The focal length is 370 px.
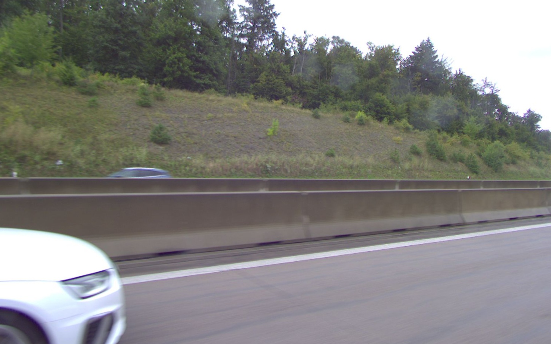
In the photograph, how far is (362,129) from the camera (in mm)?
55846

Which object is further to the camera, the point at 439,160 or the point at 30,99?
the point at 439,160

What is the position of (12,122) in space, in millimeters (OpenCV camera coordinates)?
(-20030, -3598, 26609)

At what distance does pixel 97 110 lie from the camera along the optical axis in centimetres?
3254

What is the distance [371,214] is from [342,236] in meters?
1.34

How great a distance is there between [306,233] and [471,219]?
21.4 feet

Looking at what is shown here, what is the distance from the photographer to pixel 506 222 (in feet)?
38.0

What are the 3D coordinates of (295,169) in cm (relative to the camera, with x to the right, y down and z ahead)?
(201, -27, 3728)

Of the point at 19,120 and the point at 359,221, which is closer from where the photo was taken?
the point at 359,221

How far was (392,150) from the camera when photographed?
50.4 metres

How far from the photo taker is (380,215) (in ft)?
30.9

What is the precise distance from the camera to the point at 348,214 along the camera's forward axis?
8.86 metres

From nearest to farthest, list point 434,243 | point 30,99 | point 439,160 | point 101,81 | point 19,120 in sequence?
point 434,243, point 19,120, point 30,99, point 101,81, point 439,160

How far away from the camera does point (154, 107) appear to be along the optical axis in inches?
1456

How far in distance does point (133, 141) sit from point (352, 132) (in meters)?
32.1

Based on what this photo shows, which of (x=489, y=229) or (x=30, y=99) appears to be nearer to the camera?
(x=489, y=229)

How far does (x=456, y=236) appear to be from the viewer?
8934mm

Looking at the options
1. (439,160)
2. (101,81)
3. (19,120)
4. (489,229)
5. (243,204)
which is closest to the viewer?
(243,204)

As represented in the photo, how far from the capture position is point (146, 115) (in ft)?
115

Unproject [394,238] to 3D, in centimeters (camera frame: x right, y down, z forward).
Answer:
(263, 141, 834)

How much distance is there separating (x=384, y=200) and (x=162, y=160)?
2389 centimetres

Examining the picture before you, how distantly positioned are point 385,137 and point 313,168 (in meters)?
22.4

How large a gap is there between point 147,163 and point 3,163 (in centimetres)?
965
